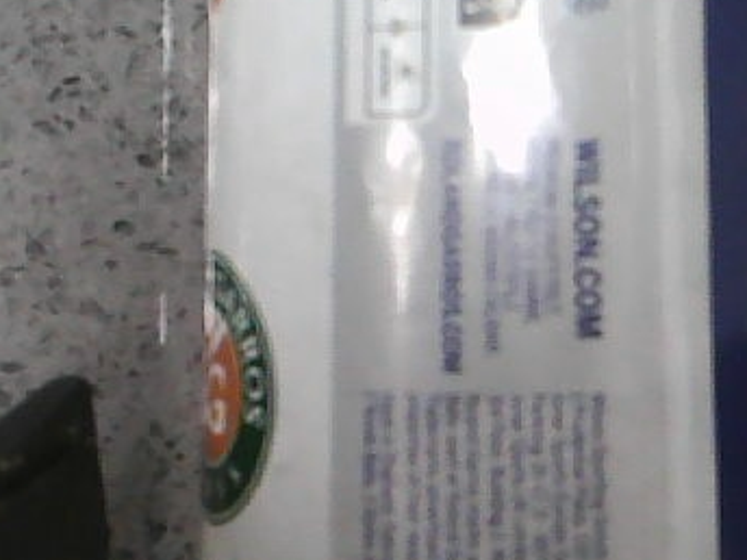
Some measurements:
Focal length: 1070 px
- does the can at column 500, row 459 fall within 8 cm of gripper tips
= Yes
